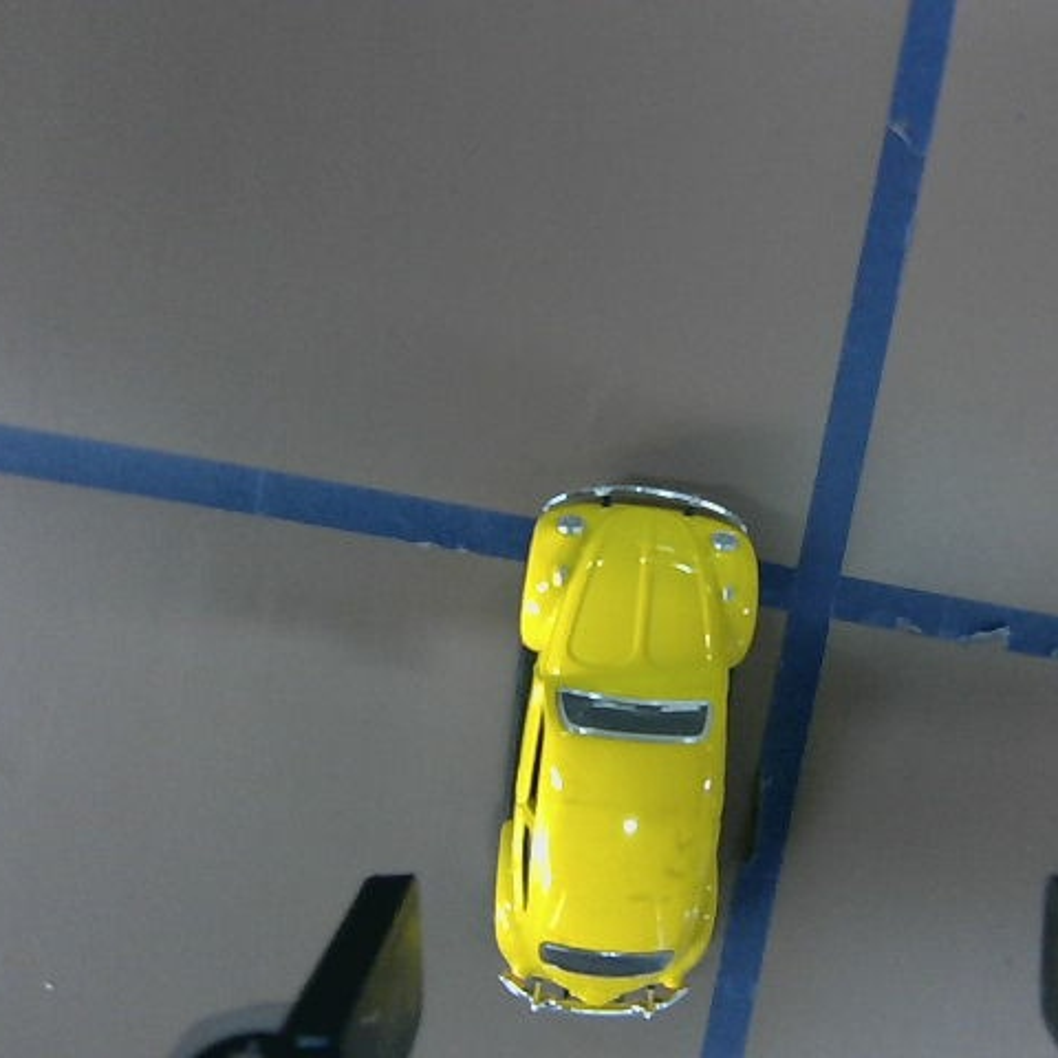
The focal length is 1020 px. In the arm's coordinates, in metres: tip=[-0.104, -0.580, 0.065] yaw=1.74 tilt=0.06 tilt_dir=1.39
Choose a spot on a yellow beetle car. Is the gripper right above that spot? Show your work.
Yellow beetle car: pixel (642, 574)
Spot straight below the gripper: (701, 819)
Error right in the picture ≈ -0.011 m
Error up in the picture ≈ 0.045 m
Picture right, in the arm's axes = (cos(yaw), sin(yaw)) = (cos(1.74), sin(1.74)) = (-0.168, 0.986)
Picture up, in the arm's axes = (-sin(yaw), cos(yaw)) = (-0.986, -0.168)
Move = error right × picture right + error up × picture up = -0.011 × (-0.168, 0.986) + 0.045 × (-0.986, -0.168) = (-0.043, -0.018) m
New position = tip + move = (-0.104, -0.580) + (-0.043, -0.018) = (-0.147, -0.598) m
Distance to move = √((-0.043)² + (-0.018)²) = 0.047 m
Lined up (within 0.02 m)? 0.047 ≥ 0.02, so no
